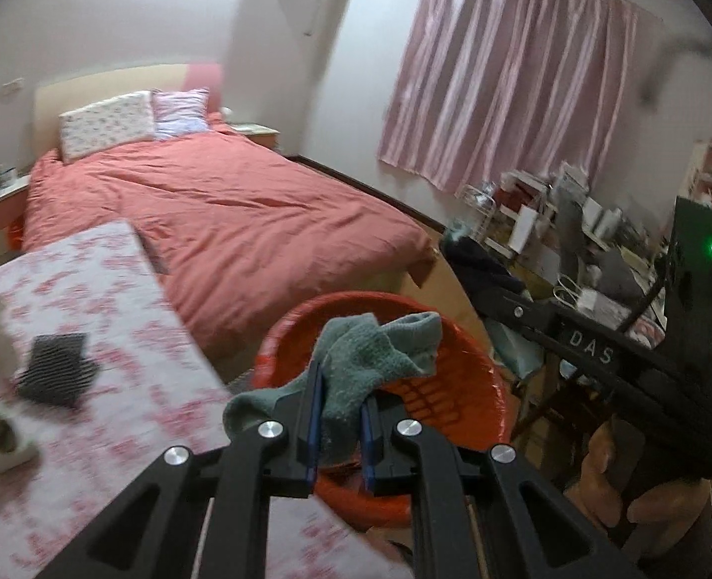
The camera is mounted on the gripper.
Depth estimate for the red basket at (482,380), please.
1: 1031mm
2: 583mm
3: 330mm
4: 1823mm
3
How distant is the floral tablecloth at (132,311) from the grey-green sock at (367,361)?
1: 277mm
2: 129mm
1
For my depth test, please say which of the floral tablecloth at (132,311) and the pink cover at (242,206) is the farther object.
1: the pink cover
2: the floral tablecloth
1
Camera-to-surface at (375,275) range?
1: 1042mm
2: 2092mm
1
Find how much deeper the surface at (497,435) is than the grey-green sock at (367,361) in this image.
1: 79mm
2: 326mm
3: 659mm
4: 161mm
4
Okay, the surface at (461,374) versus the surface at (363,45): which one's closer to the camera?
1: the surface at (461,374)
2: the surface at (363,45)
1
The surface at (255,132) — depth?
1: 2122mm
2: 3238mm
1
